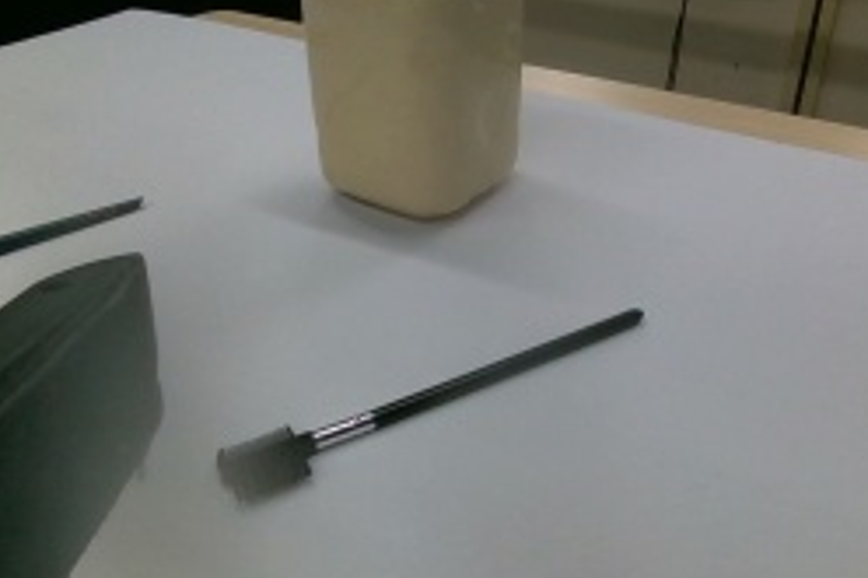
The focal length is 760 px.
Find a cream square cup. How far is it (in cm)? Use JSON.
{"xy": [411, 8], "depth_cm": 30.3}
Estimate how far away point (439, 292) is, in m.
0.311
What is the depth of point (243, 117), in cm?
48.0
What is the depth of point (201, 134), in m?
0.456
